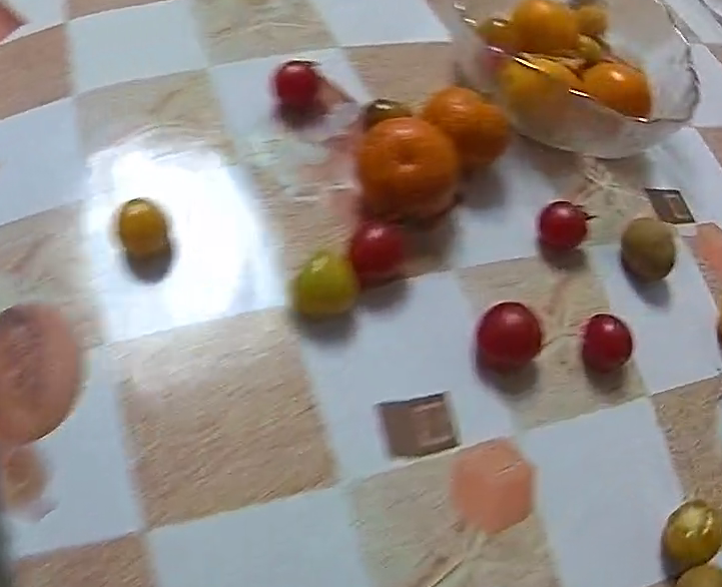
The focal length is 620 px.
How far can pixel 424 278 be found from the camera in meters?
0.23

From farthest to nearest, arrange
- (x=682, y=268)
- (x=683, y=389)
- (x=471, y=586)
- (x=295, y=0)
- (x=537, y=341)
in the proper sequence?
1. (x=295, y=0)
2. (x=682, y=268)
3. (x=683, y=389)
4. (x=537, y=341)
5. (x=471, y=586)

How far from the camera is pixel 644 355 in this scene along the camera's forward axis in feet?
0.75

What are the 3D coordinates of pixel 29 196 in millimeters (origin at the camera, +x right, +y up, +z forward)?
(-131, 45, 224)

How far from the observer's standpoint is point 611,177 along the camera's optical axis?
10.82 inches

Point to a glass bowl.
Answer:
[572, 50]

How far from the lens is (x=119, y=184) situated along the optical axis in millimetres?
231

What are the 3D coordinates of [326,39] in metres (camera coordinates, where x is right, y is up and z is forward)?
(-0.012, 0.128, 0.291)

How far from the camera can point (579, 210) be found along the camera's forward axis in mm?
236

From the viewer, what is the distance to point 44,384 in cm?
18.7

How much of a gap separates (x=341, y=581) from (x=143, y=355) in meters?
0.10

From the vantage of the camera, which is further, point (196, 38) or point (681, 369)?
point (196, 38)

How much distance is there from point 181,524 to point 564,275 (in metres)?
0.17

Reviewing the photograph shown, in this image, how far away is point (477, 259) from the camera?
9.32 inches

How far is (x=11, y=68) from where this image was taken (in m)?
0.26

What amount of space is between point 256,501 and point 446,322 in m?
0.09

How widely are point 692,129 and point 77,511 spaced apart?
0.35 m

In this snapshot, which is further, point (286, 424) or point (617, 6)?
point (617, 6)
